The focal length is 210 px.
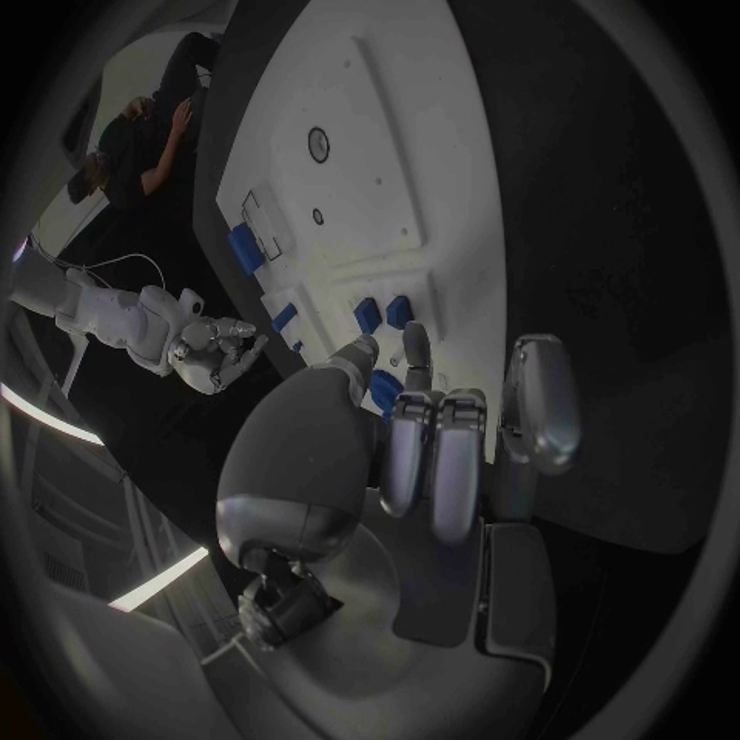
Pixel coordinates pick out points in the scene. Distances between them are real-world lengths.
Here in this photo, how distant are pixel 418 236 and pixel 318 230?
97mm

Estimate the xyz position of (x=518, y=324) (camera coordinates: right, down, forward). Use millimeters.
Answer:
(97, -26, 121)

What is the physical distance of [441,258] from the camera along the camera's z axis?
12.8 centimetres

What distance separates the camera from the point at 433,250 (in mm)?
128

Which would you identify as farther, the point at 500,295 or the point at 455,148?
the point at 500,295

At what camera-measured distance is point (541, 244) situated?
0.283ft

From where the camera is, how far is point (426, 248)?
0.13 m

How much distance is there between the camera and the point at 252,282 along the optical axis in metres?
0.38

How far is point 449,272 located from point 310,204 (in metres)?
0.12

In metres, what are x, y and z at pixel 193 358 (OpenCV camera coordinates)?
(-0.297, -0.018, 0.272)

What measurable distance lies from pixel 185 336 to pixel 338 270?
277 mm

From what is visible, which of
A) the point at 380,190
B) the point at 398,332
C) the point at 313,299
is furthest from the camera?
the point at 313,299

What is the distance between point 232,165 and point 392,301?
10.33 inches

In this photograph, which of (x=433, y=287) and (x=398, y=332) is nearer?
(x=433, y=287)

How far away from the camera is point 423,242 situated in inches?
4.86

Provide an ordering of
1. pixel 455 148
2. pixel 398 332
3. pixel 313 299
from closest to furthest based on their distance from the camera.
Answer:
pixel 455 148 → pixel 398 332 → pixel 313 299

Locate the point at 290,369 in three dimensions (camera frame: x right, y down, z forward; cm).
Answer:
(-22.9, -0.7, 55.6)

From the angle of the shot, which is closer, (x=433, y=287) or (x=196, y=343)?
(x=433, y=287)

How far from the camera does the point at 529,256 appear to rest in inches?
3.72

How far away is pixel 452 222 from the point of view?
0.359 ft

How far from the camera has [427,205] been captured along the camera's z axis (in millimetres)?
112

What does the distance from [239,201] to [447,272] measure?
287 millimetres

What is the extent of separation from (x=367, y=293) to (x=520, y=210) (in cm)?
12.9
